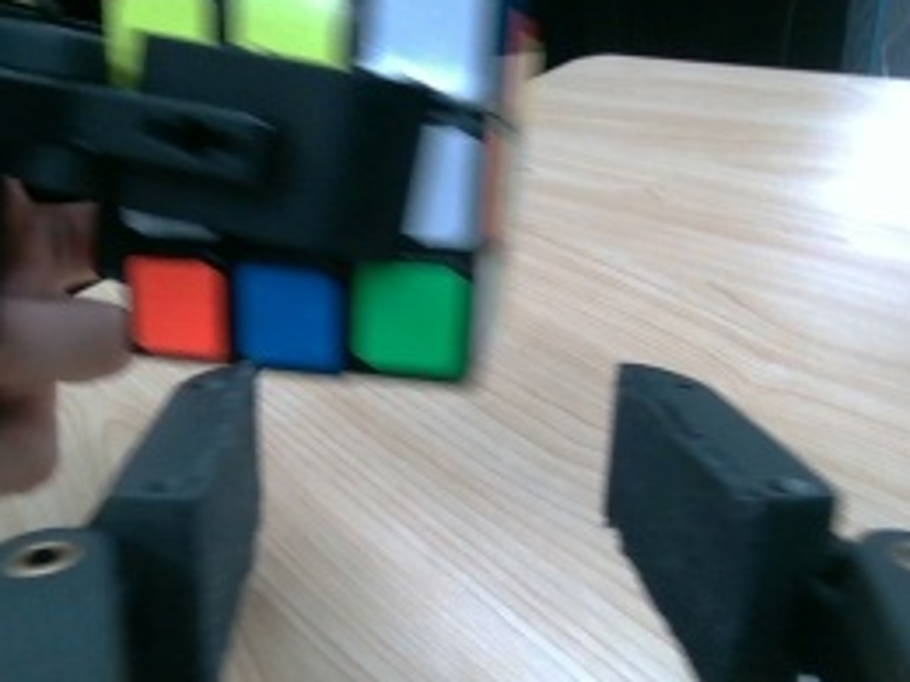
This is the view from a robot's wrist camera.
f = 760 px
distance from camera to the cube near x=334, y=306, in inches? 3.4 in
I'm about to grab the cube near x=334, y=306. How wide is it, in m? 0.013 m
